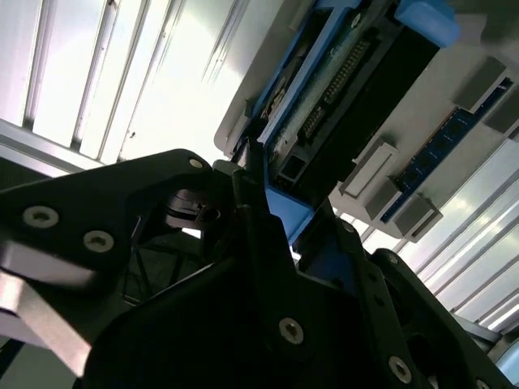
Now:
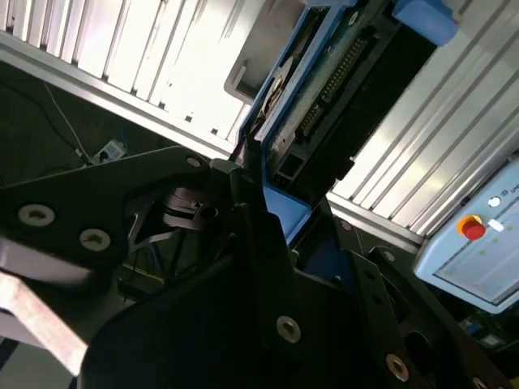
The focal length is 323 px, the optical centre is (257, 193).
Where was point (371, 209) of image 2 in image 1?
hidden
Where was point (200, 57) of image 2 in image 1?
[176, 94]
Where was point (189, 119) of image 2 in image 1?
hidden
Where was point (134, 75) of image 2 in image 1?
[73, 122]
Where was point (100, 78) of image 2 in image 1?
[19, 125]
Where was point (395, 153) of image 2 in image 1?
[470, 231]
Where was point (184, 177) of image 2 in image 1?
on the gripper
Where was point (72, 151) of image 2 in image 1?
hidden
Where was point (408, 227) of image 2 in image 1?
[475, 321]
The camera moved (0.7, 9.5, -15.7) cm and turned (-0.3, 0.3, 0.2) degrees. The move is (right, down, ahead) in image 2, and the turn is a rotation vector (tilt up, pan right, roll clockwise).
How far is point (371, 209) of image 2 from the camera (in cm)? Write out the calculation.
Same point in image 1: hidden, so can't triangulate
Depth by eye ≈ 52.7 cm
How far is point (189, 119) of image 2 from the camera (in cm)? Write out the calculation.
Same point in image 1: hidden, so can't triangulate
Depth by eye ≈ 45.6 cm
